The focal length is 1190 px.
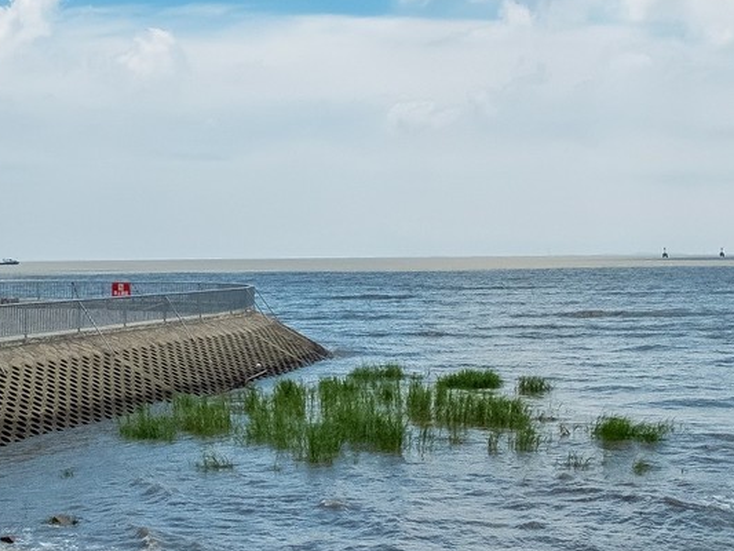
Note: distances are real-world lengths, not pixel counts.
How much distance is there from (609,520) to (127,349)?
63.0ft

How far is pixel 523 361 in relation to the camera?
5001 centimetres

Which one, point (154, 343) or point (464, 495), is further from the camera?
point (154, 343)

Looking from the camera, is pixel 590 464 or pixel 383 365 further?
pixel 383 365

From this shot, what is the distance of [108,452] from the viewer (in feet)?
81.6

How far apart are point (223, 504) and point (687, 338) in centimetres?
4831

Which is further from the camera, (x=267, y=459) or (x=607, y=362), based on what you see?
(x=607, y=362)

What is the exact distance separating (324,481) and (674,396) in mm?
18258

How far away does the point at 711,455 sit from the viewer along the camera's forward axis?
25.4 metres

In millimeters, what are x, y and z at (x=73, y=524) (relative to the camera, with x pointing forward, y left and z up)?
(17925, 4518, -3842)

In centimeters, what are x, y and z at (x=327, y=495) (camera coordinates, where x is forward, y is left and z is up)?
(2052, 70, -380)

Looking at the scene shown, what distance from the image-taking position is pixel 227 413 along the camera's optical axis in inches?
1120

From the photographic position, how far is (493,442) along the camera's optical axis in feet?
84.5

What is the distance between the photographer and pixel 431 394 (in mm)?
32625

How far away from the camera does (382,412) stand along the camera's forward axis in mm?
28220

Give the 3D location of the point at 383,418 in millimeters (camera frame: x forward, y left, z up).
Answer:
(26634, -349, -3181)

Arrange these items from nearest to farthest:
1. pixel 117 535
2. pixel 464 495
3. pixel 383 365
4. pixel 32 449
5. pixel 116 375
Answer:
pixel 117 535 < pixel 464 495 < pixel 32 449 < pixel 116 375 < pixel 383 365

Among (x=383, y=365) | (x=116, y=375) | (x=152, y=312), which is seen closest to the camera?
(x=116, y=375)

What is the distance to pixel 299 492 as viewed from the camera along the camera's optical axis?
2070 cm

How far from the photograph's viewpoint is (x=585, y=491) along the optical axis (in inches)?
833

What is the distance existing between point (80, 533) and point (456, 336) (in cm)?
4978

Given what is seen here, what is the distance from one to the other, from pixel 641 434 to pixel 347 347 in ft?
103

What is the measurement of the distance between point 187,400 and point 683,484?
44.7ft
